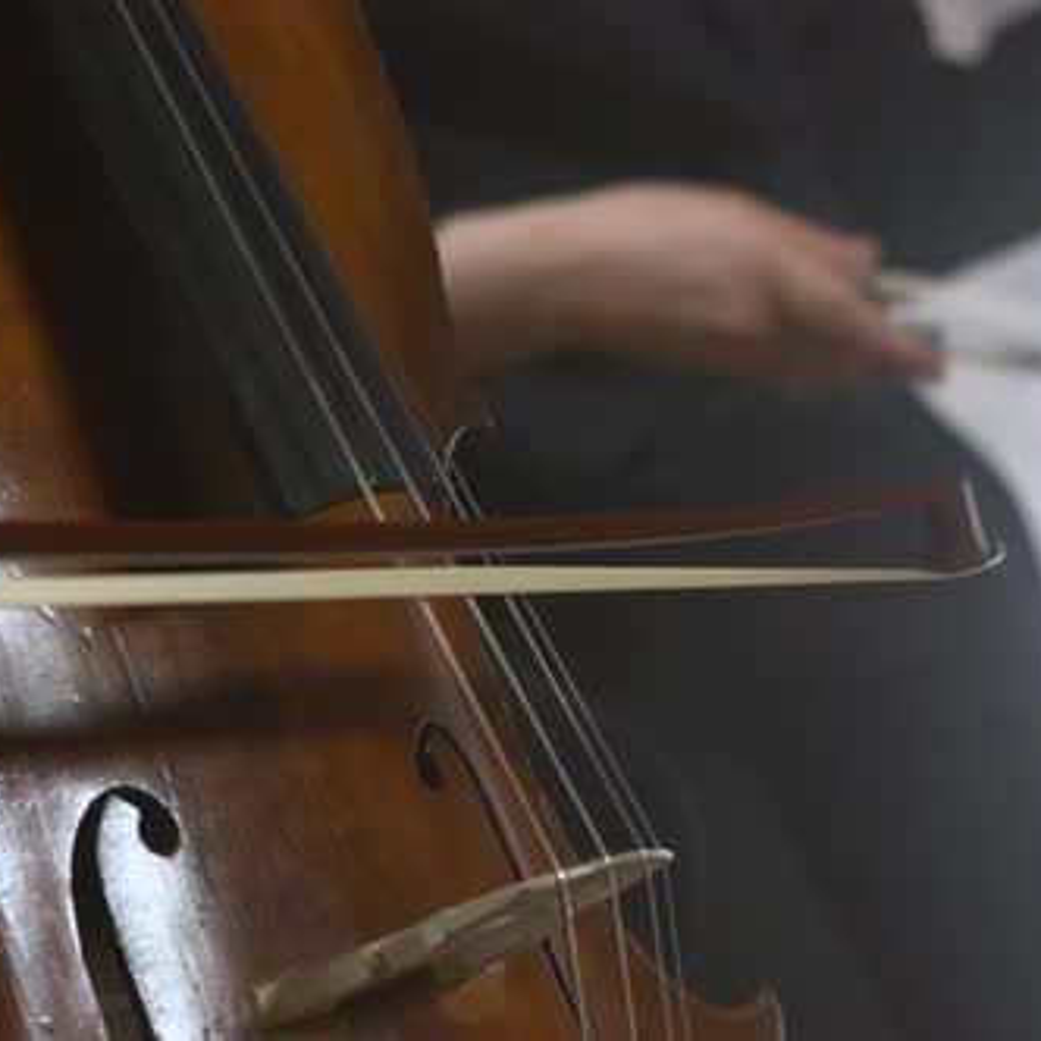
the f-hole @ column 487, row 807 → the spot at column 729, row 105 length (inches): 18.8
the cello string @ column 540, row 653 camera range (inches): 29.2
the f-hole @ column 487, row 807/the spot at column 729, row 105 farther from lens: spot at column 729, row 105
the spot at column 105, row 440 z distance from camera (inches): 26.6
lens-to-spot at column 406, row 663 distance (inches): 27.0
